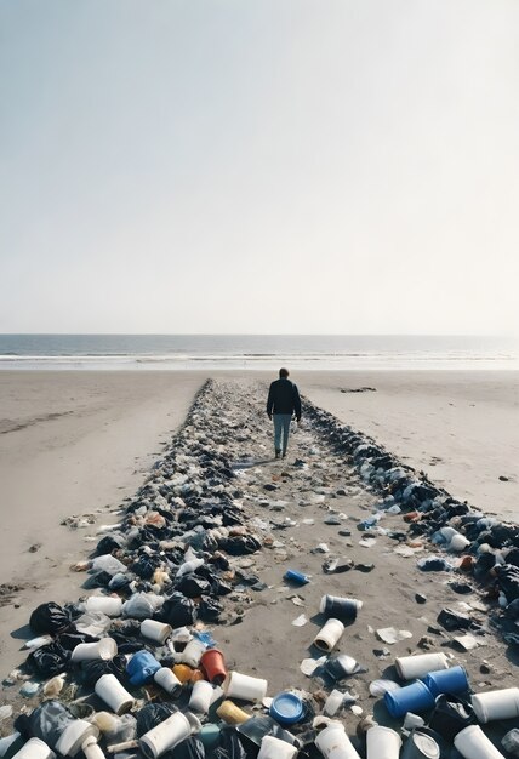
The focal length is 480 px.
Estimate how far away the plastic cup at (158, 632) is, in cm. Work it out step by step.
Edges: (140, 626), (170, 636)
Physical size ≈ 23.1 cm
Size in pixels = sqrt((170 - 140)^2 + (636 - 626)^2) = 32 px
Depth = focal length * physical size / size in pixels = 480 * 23.1 / 32 = 346.5 cm
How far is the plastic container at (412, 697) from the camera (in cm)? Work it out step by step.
Edges: (385, 707), (431, 692)
Physical size ≈ 28.7 cm
Size in pixels = sqrt((431 - 385)^2 + (707 - 692)^2) = 48 px
Depth = focal length * physical size / size in pixels = 480 * 28.7 / 48 = 287.0 cm
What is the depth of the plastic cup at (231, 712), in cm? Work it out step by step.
Edges: (219, 705), (244, 723)
Physical size ≈ 17.7 cm
Size in pixels = sqrt((244 - 219)^2 + (723 - 705)^2) = 31 px
Depth = focal length * physical size / size in pixels = 480 * 17.7 / 31 = 274.1 cm
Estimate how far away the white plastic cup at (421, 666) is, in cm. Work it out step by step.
Edges: (396, 670), (448, 661)
Physical size ≈ 35.2 cm
Size in pixels = sqrt((448 - 396)^2 + (670 - 661)^2) = 53 px
Depth = focal length * physical size / size in pixels = 480 * 35.2 / 53 = 318.8 cm
